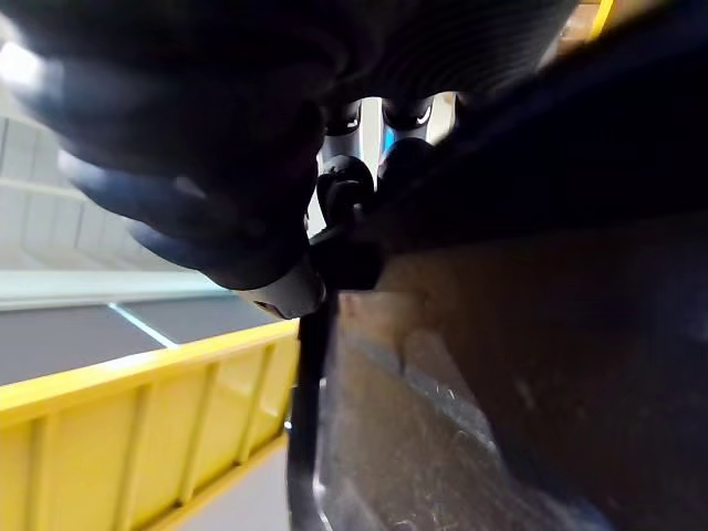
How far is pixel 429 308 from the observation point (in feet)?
0.36

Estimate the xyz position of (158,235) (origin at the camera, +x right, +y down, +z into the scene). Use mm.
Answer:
(-36, -8, 64)

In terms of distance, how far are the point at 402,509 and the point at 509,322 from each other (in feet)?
0.29

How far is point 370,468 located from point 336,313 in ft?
0.22

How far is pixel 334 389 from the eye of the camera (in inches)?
6.29

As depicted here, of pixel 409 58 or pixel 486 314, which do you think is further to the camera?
pixel 486 314

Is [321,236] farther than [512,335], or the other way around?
[321,236]

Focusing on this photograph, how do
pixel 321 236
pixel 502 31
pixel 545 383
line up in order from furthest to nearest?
pixel 321 236 → pixel 545 383 → pixel 502 31

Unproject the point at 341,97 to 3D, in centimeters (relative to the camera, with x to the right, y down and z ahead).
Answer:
(-0.1, -3.9, 7.2)

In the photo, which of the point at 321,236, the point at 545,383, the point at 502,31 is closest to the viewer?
the point at 502,31

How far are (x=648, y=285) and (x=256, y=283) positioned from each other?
80 millimetres

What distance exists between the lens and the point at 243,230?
63 mm

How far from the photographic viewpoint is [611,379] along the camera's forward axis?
0.07 meters

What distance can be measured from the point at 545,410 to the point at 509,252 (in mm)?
40

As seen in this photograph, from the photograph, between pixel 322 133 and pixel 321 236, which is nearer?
pixel 322 133

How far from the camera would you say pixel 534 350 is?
0.08m

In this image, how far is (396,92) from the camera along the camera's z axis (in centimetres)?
7.3

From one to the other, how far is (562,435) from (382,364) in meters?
0.07

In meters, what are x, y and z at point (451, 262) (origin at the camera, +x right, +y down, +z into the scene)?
(0.031, -0.005, 0.099)

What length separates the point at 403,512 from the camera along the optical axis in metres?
0.13

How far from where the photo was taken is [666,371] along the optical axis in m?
0.06

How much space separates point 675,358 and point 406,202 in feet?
0.21

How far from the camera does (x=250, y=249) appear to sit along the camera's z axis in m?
0.07
